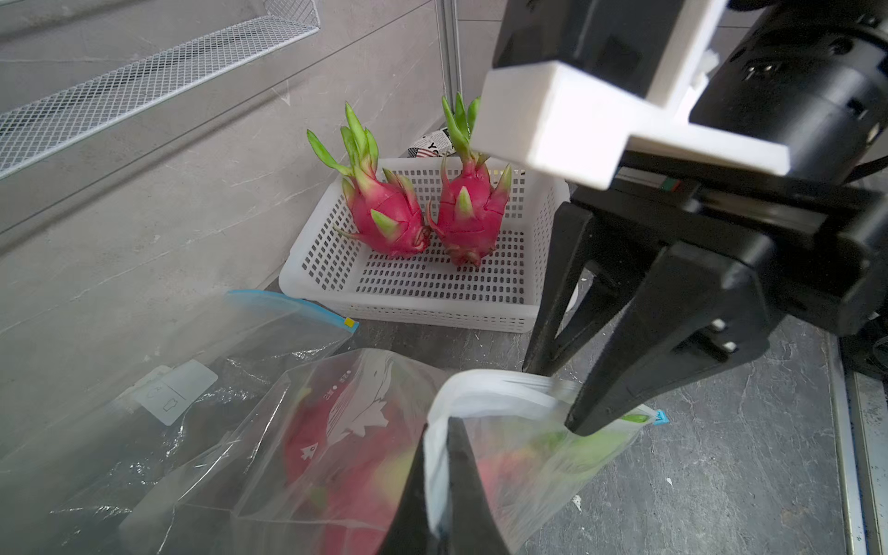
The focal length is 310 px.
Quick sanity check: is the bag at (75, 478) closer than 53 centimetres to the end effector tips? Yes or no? Yes.
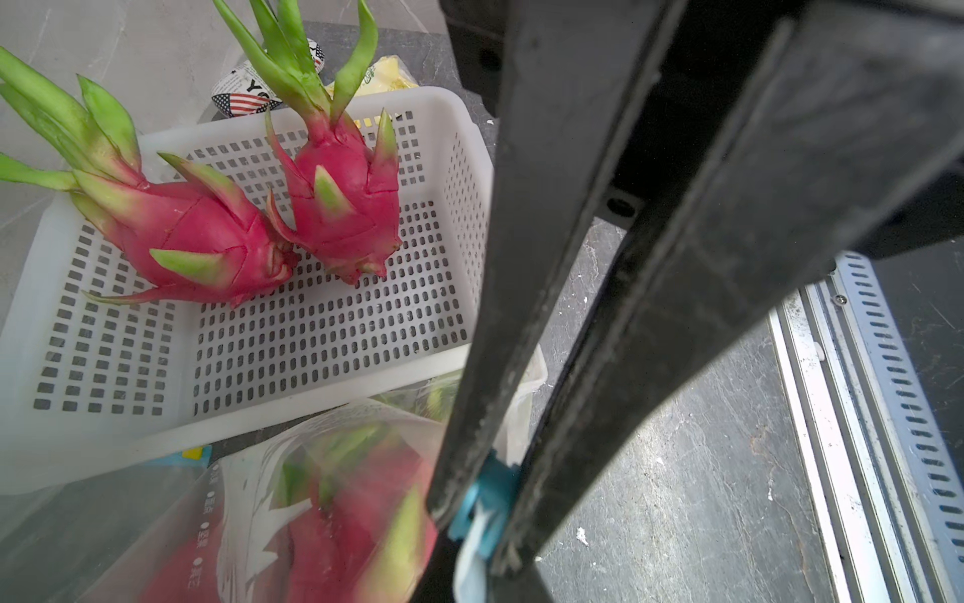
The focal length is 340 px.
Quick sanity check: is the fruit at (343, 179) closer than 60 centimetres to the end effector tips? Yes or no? Yes.
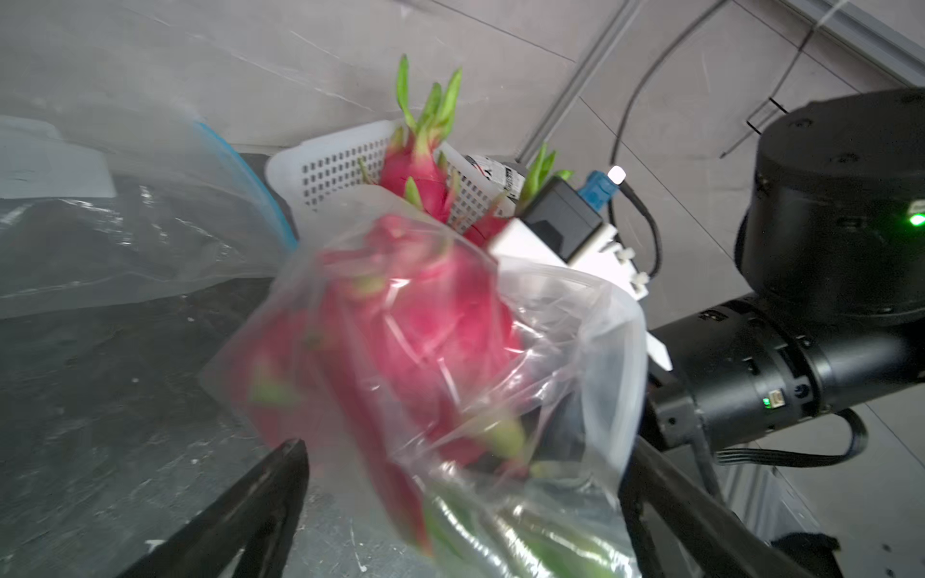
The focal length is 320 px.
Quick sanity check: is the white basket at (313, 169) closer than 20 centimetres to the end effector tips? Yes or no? No.
